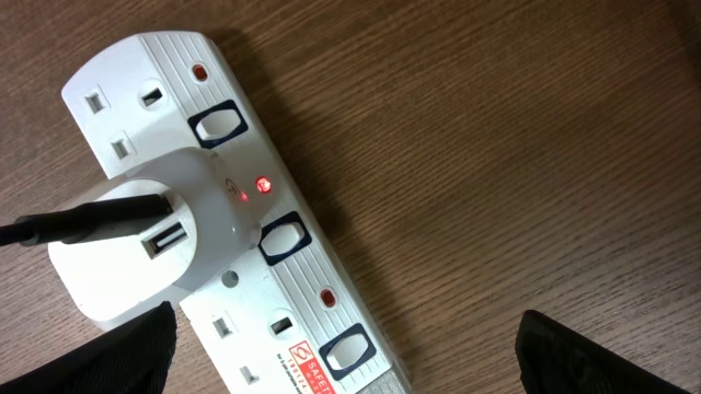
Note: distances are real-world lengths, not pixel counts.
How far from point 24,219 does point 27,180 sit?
136 millimetres

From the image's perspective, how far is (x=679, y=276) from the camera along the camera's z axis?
0.155m

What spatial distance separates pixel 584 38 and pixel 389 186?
0.107 meters

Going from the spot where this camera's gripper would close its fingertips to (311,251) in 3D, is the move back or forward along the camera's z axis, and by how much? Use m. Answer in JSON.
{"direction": "forward", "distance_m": 0.055}

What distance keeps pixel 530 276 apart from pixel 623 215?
49 mm

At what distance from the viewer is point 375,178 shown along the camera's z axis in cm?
16.5

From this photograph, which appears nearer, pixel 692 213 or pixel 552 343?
pixel 552 343

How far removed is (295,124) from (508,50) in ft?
0.334

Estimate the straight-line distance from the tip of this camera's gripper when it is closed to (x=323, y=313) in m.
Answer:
0.055

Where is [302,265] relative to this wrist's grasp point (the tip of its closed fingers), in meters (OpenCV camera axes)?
(-0.018, -0.006, 0.053)

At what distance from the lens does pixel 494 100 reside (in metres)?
0.160

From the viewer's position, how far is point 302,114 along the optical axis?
166 mm

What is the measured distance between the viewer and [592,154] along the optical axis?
0.513 feet

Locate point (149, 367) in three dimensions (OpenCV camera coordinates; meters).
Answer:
(-0.047, 0.040, 0.083)

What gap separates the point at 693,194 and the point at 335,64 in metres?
0.168

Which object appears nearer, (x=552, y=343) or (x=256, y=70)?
(x=552, y=343)

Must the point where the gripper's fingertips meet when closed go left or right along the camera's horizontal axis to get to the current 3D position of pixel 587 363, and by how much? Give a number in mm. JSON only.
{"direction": "right", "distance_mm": 47}

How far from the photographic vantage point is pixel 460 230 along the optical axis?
0.163 metres

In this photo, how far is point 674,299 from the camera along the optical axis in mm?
156

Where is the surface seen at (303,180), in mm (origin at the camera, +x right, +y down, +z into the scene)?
(-20, -8, 168)

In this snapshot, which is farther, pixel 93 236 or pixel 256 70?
pixel 256 70

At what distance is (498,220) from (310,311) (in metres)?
0.093

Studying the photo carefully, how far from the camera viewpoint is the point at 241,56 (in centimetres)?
16.8

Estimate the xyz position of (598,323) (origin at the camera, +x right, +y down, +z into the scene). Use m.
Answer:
(0.113, 0.057, 0.159)

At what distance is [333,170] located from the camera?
0.546ft
